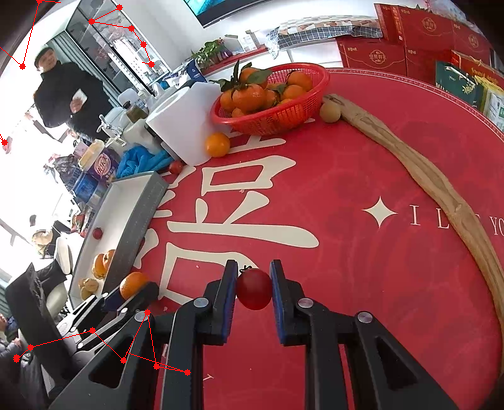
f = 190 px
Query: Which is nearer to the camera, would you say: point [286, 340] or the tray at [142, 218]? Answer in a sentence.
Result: That would be point [286, 340].
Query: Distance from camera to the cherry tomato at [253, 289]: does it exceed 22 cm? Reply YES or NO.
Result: NO
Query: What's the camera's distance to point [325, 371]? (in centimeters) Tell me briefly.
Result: 4.2 cm or so.
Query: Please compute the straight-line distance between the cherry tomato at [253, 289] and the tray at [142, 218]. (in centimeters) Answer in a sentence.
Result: They're about 21.0 cm apart.
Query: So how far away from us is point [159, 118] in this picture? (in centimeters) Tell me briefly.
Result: Close to 20.0 cm.
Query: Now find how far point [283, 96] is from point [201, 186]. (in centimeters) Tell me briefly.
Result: About 15.6 cm apart.
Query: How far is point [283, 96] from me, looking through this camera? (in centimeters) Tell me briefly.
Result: Estimated at 21.1 cm.
